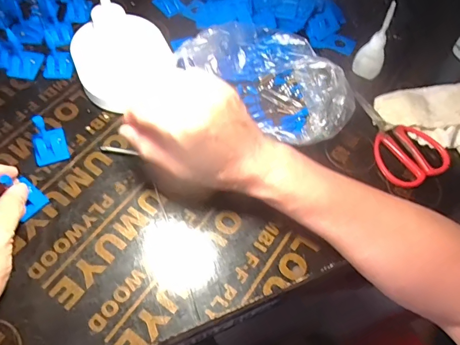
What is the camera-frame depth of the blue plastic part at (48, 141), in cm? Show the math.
Opposite edges: (39, 115), (53, 164)
Actual size across the line of sight ≈ 5.7 cm
Apparent size = √((53 − 39)² + (164 − 115)²) = 51 px
Focal length ≈ 390 px
Depth = focal length × actual size ÷ apparent size = 390 × 5.7 ÷ 51 = 43.6 cm
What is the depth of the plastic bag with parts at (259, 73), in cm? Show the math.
Opposite edges: (209, 28), (342, 129)
Actual size across the line of sight ≈ 20.8 cm
Apparent size = √((342 − 209)² + (129 − 28)²) = 167 px
Depth = focal length × actual size ÷ apparent size = 390 × 20.8 ÷ 167 = 48.6 cm
